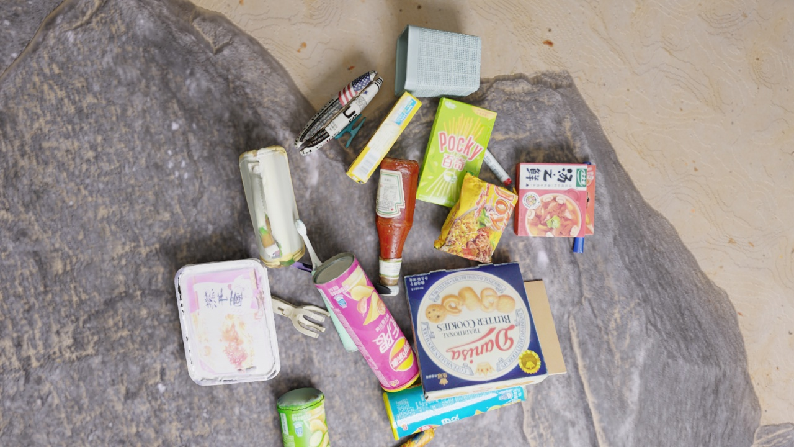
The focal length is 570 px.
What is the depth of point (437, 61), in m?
0.79
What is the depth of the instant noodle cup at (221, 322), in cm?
81.9
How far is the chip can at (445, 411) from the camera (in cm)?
87.4
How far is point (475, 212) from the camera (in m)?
0.83
